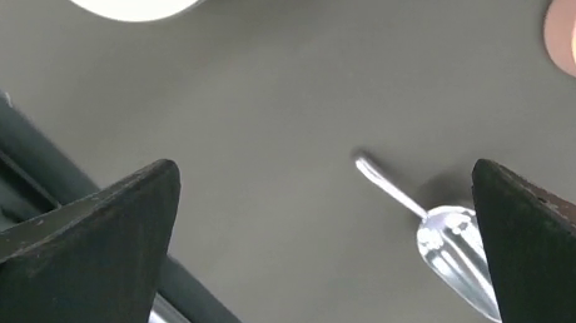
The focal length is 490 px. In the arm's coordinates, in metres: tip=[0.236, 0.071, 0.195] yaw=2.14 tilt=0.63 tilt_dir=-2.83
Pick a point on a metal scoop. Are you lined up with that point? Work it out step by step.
Metal scoop: pixel (447, 235)
Spot straight below the gripper: (277, 58)
Offset right in the picture ≈ 0.119 m
Offset up in the picture ≈ -0.128 m
Picture right, in the arm's axes = (cos(yaw), sin(yaw)) = (cos(2.14), sin(2.14)) = (-0.539, 0.842)
Picture up, in the arm's axes = (-sin(yaw), cos(yaw)) = (-0.842, -0.539)
Move = offset right × picture right + offset up × picture up = 0.119 × (-0.539, 0.842) + (-0.128) × (-0.842, -0.539) = (0.044, 0.169) m
Goal = tip + move = (0.236, 0.071) + (0.044, 0.169) = (0.280, 0.240) m
Length of the move = √(0.044² + 0.169²) = 0.175 m
Lined up (within 0.02 m)? 0.175 ≥ 0.02, so no
